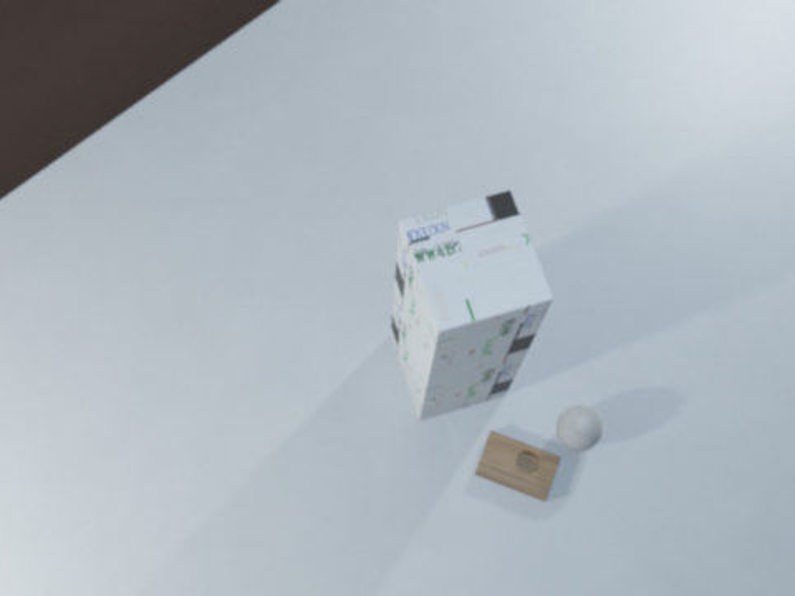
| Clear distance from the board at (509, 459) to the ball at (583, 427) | 1.0 cm |
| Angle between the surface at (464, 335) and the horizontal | 90 degrees |
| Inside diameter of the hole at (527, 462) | 2.0 cm |
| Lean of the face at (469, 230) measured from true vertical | 90 degrees |
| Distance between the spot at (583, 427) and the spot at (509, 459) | 7.1 cm |
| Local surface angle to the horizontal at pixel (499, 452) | 0 degrees |
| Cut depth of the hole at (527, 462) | 0.8 cm |
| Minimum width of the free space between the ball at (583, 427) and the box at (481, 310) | 5.0 cm |
